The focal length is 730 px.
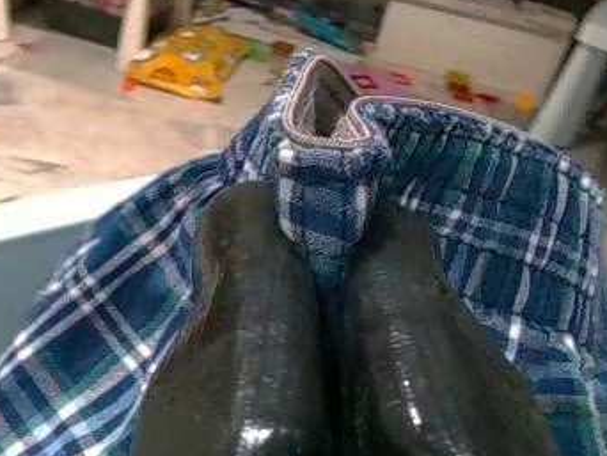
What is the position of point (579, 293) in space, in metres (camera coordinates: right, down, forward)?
(0.048, 0.011, 0.128)

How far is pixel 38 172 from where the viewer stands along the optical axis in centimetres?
136.5

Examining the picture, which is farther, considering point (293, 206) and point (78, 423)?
point (78, 423)

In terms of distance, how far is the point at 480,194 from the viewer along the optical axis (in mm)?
128

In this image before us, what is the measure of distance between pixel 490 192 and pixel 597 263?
0.91 inches

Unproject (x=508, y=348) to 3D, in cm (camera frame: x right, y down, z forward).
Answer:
(3.4, 2.0, 12.5)

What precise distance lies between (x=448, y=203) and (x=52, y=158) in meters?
1.389

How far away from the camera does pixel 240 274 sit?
7.0 cm

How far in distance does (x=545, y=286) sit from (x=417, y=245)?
0.189 feet

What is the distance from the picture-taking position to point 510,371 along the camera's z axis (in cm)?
6.6

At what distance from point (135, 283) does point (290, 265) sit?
79mm

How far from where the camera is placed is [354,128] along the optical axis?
8.2 centimetres

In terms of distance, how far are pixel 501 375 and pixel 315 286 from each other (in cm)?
2.0

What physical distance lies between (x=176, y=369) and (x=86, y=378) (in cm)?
8.8

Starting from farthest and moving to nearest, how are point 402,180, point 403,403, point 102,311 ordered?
point 102,311 > point 402,180 > point 403,403

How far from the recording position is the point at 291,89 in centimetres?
9.5

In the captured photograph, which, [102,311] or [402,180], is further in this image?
[102,311]

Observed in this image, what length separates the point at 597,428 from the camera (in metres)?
0.119

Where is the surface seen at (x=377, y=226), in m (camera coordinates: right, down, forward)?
(0.008, 0.000, 0.082)

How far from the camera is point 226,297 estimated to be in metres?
0.067

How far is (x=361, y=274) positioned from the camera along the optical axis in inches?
2.92

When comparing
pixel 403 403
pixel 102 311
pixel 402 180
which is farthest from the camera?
pixel 102 311
